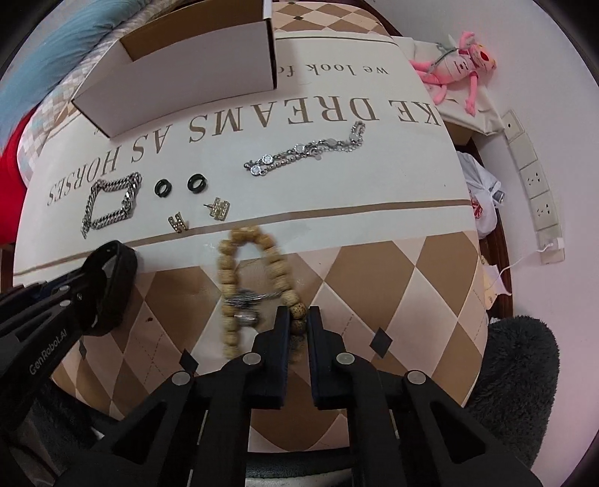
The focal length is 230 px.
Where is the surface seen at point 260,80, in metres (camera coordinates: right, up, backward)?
(-0.030, 0.141, -0.146)

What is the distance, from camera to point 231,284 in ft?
0.43

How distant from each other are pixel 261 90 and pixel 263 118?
0.04 meters

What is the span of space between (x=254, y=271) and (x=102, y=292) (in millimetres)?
122

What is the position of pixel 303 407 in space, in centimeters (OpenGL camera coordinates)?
(0.3, -9.4, -12.0)

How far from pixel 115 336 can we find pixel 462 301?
253mm

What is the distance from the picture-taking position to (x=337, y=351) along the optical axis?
87 millimetres

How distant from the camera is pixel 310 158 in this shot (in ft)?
0.48

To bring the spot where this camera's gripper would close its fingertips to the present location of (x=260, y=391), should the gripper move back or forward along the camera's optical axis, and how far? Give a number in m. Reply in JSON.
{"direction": "back", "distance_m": 0.063}

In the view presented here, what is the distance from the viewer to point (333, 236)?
0.450ft

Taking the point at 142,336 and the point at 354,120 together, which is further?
the point at 354,120

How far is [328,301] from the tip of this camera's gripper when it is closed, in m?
0.02

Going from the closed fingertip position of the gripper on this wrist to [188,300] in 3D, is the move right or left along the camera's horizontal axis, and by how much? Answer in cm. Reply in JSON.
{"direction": "left", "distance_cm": 6.9}

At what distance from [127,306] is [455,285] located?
231mm

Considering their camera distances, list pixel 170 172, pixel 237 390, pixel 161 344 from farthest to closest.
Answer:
pixel 170 172 → pixel 161 344 → pixel 237 390

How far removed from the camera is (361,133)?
0.490ft

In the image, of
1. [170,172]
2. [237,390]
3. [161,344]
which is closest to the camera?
[237,390]

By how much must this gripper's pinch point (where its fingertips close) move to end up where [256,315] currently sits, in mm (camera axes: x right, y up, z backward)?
(-25, 1, 0)

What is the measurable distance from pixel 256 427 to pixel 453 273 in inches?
6.59

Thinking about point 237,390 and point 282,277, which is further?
point 282,277

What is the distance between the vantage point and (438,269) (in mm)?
133

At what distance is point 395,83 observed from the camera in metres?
0.16

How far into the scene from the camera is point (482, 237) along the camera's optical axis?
1.750ft

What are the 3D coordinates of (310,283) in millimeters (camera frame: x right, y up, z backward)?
(7, -17, -133)

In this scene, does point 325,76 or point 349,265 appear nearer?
point 349,265

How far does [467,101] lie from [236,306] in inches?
30.50

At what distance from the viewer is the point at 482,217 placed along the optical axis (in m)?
0.43
